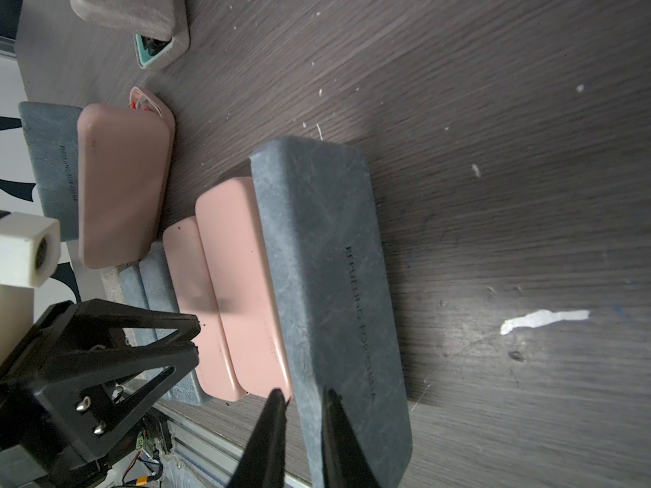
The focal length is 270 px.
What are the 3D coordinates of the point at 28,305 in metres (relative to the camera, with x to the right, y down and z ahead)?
(-0.175, 0.034, 0.151)

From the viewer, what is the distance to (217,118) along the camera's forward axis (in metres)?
0.24

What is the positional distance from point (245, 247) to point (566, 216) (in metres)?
0.18

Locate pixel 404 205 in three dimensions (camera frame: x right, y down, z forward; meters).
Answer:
(0.044, -0.020, 0.158)

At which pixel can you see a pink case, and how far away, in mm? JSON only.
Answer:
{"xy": [122, 190], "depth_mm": 243}

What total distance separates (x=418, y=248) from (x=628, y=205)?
0.08 metres

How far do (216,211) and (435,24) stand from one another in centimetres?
17.5

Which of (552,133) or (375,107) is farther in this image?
(375,107)

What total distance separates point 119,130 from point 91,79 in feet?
0.91

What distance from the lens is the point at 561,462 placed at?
138 mm

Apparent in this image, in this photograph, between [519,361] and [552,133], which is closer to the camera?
[552,133]

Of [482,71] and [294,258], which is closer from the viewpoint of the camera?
[294,258]

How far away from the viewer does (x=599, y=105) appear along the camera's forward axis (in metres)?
0.11

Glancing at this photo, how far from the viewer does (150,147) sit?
0.24 meters

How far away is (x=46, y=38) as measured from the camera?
48.0 cm

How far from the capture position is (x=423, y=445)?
179 millimetres

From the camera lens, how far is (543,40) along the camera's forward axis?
116 millimetres

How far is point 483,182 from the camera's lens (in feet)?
0.44
